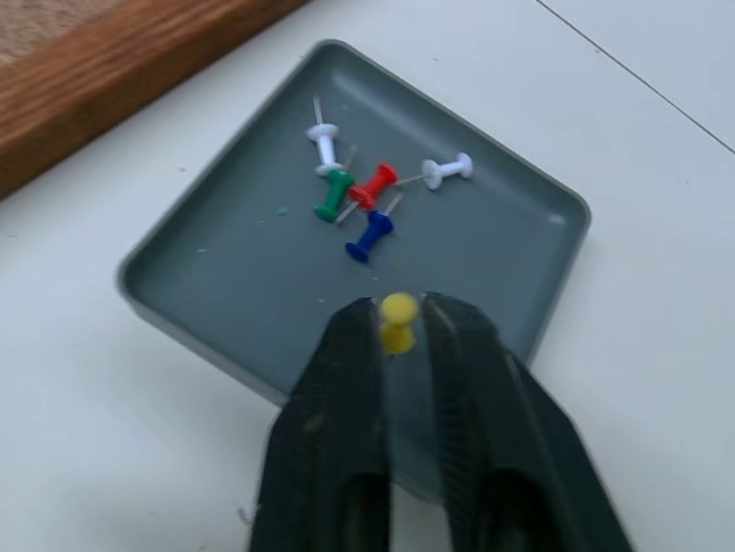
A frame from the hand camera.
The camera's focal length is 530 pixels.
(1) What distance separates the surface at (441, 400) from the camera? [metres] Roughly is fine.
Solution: 0.08m
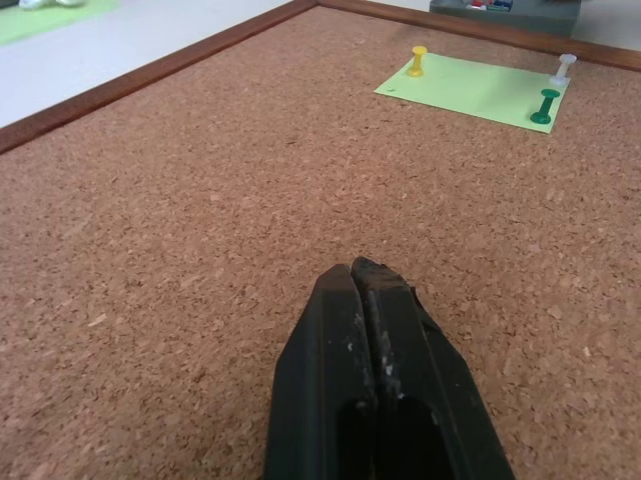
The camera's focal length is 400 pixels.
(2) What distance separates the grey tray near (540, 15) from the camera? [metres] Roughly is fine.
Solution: 0.25m
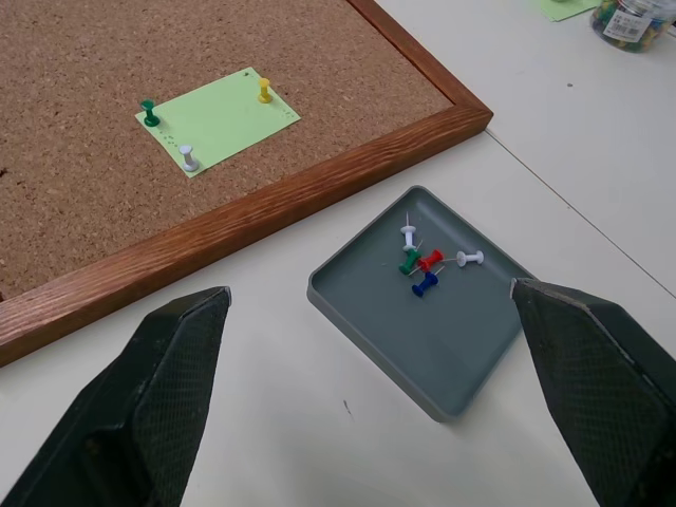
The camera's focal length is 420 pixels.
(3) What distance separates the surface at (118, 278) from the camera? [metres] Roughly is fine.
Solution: 0.17m
